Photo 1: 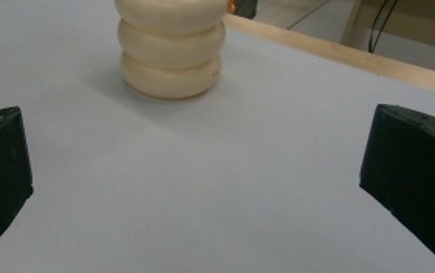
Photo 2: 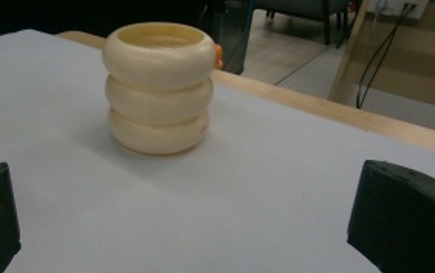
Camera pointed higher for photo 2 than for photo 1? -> Yes
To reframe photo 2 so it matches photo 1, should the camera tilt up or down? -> Down
